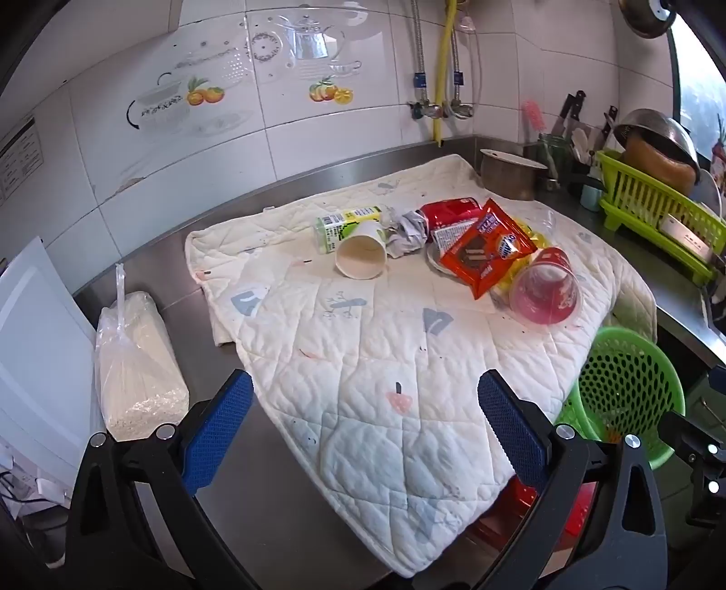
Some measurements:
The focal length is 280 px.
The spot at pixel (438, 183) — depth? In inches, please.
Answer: 26.1 in.
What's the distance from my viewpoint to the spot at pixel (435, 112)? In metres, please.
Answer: 0.533 m.
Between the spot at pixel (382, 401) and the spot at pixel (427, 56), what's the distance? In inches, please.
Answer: 28.9 in.
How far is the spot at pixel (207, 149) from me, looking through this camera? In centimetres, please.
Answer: 36.5 cm.
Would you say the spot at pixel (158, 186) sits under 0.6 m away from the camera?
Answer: Yes.
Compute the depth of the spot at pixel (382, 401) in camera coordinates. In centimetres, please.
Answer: 25.3 cm.
